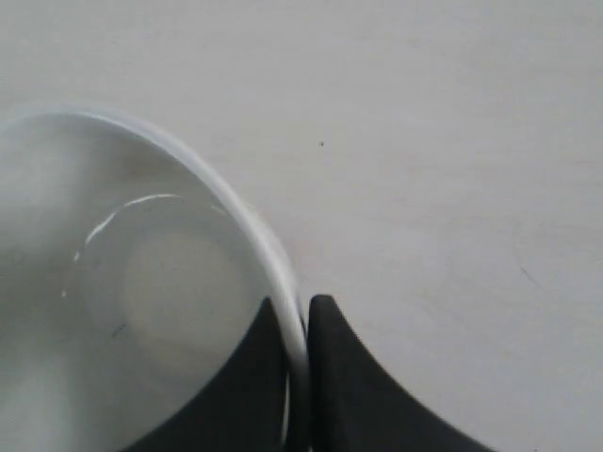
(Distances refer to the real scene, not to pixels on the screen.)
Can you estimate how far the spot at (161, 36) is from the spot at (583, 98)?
Approx. 0.294 metres.
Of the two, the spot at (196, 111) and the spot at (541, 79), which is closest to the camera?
The spot at (541, 79).
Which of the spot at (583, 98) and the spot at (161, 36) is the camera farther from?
The spot at (161, 36).
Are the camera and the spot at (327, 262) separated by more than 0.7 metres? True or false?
False.
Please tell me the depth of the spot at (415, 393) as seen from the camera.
Approx. 0.268 metres.
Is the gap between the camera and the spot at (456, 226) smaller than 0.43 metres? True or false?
True.
